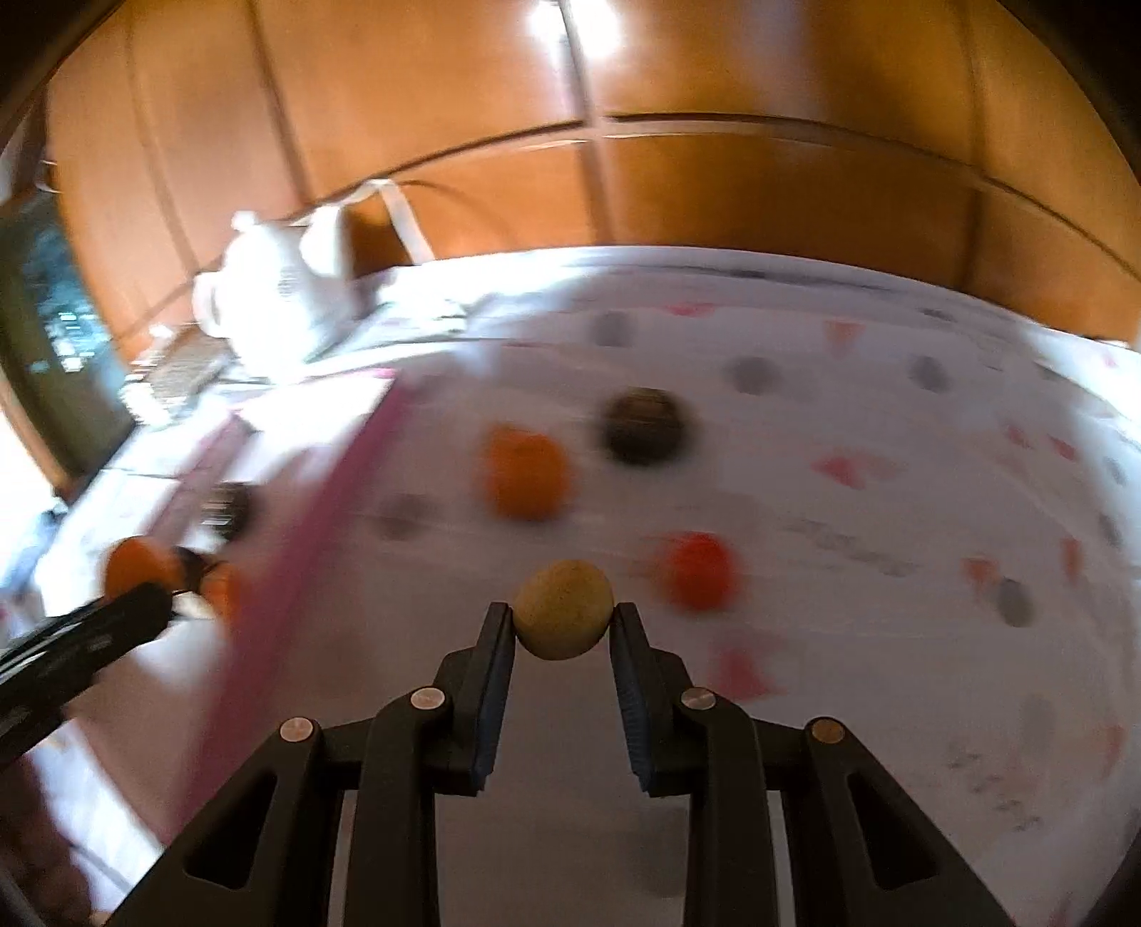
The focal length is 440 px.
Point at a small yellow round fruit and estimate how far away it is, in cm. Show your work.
Position in the image: (564, 606)
Edges: (540, 570), (587, 650)
Size in pixels = sqrt((587 - 540)^2 + (650 - 570)^2) = 93 px
Actual size: about 2.5 cm
Depth = focal length * actual size / size in pixels = 440 * 2.5 / 93 = 11.8 cm
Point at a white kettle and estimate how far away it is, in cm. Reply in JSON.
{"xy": [283, 297], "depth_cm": 34.0}
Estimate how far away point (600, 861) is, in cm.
10.0
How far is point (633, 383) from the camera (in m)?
0.260
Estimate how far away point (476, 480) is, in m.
0.222
